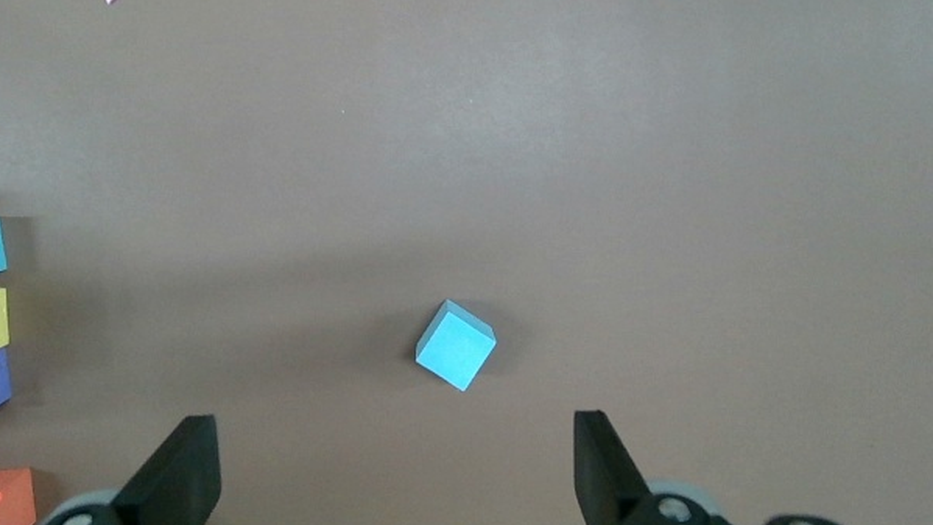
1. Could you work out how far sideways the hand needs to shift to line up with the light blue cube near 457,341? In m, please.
right: 0.034 meters
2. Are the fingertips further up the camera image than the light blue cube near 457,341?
no
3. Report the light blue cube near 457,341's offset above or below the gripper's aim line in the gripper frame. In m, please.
down: 0.132 meters
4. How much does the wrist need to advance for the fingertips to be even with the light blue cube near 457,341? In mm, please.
428 millimeters
